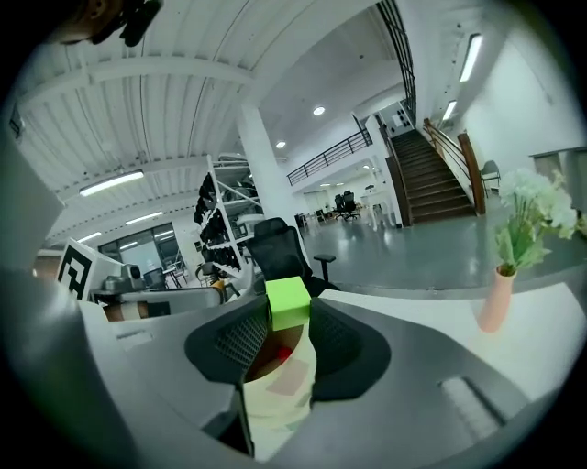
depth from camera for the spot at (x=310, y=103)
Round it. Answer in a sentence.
The spot at (x=310, y=103) sits about 440cm away.

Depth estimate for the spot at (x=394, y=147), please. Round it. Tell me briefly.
Approximately 355cm.

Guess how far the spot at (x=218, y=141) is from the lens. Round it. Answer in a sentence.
Its depth is about 196cm.

